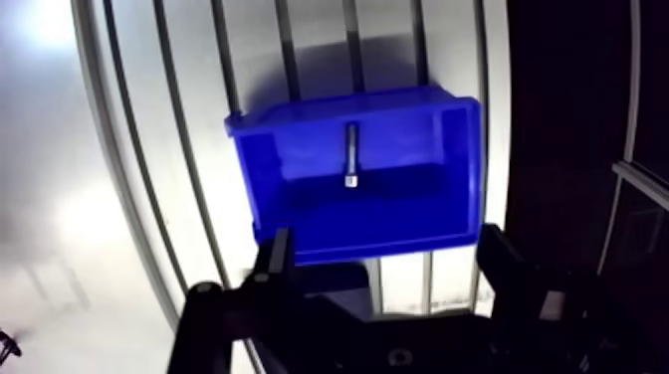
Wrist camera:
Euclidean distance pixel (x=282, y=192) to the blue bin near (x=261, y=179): 0.027 meters
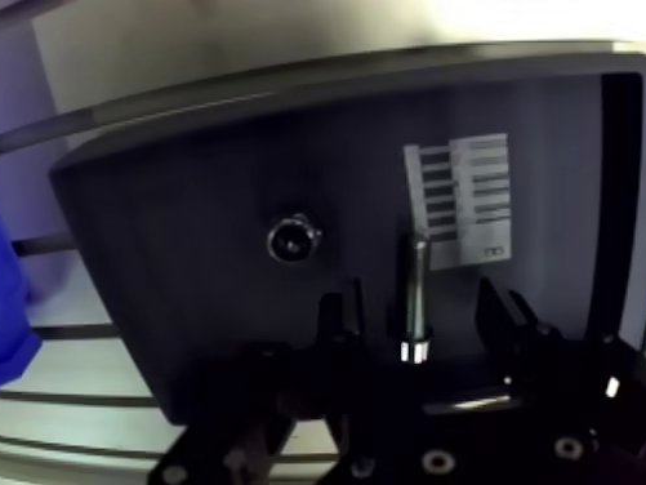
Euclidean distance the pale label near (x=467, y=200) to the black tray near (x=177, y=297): 0.119 meters
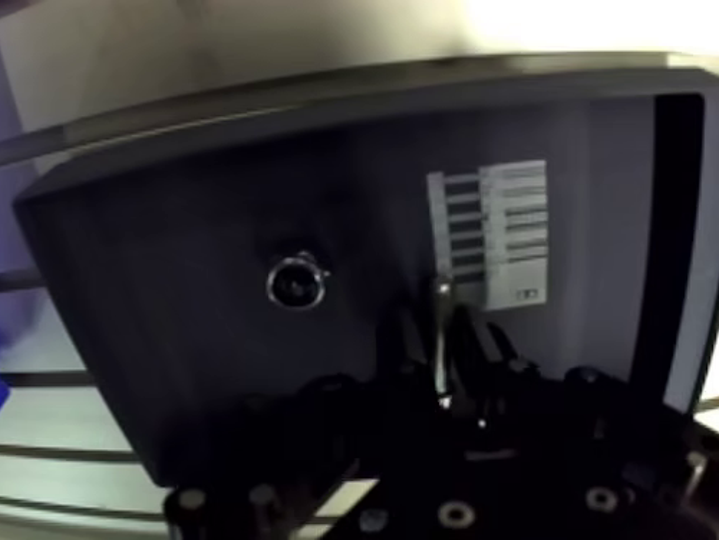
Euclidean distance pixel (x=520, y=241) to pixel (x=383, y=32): 0.075 meters
